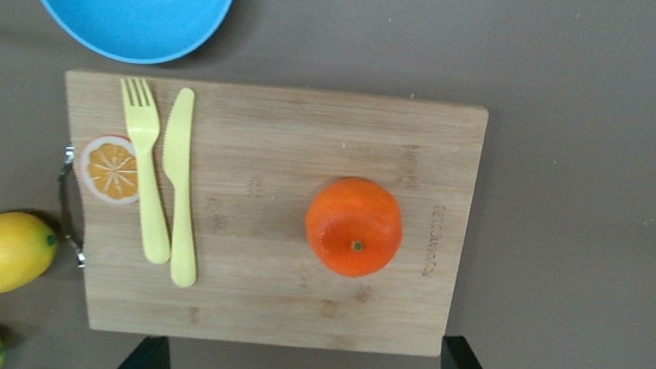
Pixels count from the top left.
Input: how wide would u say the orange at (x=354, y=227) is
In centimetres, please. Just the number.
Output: 7.4
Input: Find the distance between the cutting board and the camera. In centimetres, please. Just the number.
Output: 37.1
